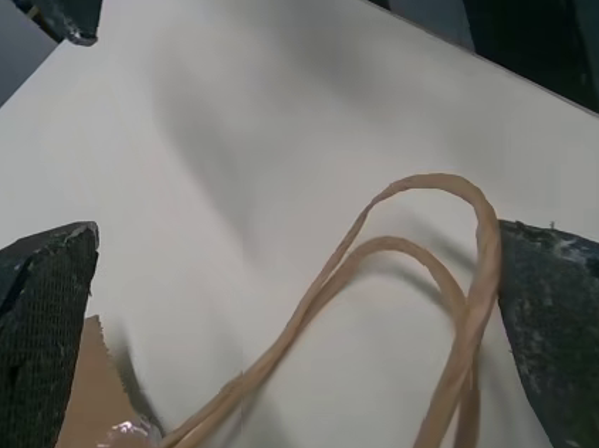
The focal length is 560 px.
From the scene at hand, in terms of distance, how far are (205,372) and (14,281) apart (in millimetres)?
91

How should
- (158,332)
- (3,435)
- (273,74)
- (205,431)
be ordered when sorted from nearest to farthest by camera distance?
(3,435) → (205,431) → (158,332) → (273,74)

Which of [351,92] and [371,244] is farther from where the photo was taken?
[351,92]

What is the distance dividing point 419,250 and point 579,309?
6.0 cm

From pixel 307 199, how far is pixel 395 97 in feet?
0.14

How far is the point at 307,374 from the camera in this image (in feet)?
0.45

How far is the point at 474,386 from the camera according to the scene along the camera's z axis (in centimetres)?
11.3

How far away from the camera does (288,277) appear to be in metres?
0.16

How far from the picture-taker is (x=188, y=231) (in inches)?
7.82

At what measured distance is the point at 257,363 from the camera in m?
0.14

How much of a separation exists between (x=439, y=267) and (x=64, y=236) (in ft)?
0.27

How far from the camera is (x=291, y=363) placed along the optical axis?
14.1 centimetres

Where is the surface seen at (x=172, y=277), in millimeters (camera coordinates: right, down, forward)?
(-43, 18, 189)

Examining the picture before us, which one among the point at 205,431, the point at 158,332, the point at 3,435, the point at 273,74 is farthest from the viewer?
the point at 273,74

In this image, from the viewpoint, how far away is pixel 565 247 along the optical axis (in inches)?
3.36

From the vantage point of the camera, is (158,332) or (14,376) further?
(158,332)

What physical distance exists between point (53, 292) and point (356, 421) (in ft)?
0.24

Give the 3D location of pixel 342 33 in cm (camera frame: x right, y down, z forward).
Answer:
(1.7, -7.4, 21.4)

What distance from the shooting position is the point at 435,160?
15.3 centimetres

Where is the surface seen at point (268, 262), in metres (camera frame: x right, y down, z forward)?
(-0.009, 0.012, 0.166)

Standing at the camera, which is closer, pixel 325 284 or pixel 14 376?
pixel 14 376

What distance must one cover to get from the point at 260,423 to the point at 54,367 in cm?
6.8

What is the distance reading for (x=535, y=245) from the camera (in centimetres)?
8.9
